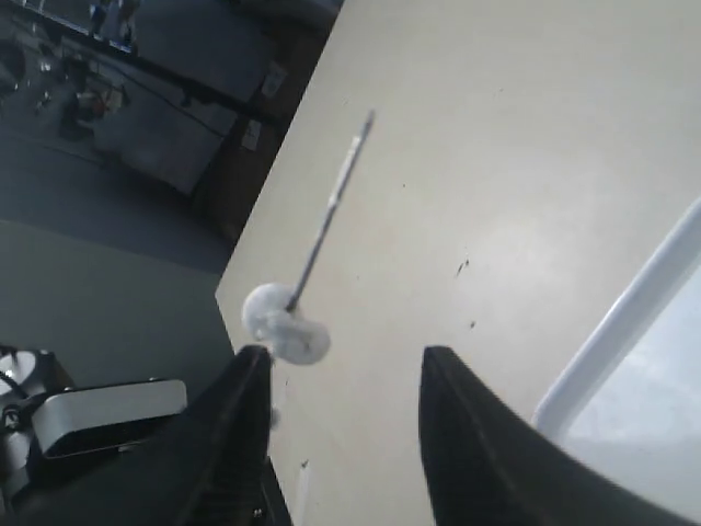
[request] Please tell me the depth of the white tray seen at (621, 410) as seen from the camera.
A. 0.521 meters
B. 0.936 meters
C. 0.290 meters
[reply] C. 0.290 meters
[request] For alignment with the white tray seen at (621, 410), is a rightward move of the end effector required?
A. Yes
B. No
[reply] A. Yes
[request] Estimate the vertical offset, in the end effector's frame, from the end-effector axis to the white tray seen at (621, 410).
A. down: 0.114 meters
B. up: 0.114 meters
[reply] A. down: 0.114 meters
